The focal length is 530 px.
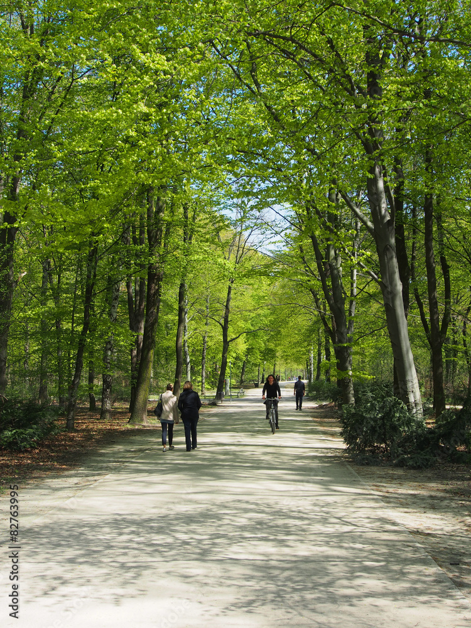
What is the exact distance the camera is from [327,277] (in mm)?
21609

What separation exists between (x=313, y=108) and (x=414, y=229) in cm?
849

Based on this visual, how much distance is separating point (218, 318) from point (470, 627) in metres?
35.6

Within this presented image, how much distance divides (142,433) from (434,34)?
13.7 meters

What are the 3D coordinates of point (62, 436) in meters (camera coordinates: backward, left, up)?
(-14.70, 4.79, -3.40)

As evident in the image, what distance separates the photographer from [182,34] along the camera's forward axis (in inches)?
440

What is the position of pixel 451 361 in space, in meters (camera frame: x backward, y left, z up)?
(-29.62, -12.04, -2.65)

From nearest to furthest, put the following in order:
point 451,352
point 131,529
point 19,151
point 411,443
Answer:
point 131,529 < point 411,443 < point 19,151 < point 451,352

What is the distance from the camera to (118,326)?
17844 millimetres

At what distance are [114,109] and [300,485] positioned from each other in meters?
8.45

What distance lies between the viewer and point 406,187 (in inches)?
596

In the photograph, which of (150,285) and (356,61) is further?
(150,285)

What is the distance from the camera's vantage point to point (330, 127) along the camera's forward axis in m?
11.7

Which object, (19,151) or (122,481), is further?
(19,151)

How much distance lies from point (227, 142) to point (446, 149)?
203 inches

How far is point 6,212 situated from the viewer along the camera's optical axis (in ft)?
41.6

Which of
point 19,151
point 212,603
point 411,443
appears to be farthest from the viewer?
point 19,151

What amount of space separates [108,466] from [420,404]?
700 centimetres

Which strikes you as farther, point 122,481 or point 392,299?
point 392,299

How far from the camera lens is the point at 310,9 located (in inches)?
384

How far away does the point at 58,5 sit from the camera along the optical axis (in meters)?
13.4

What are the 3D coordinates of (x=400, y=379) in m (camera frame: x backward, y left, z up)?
(-12.55, -3.90, -1.55)

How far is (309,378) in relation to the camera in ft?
176
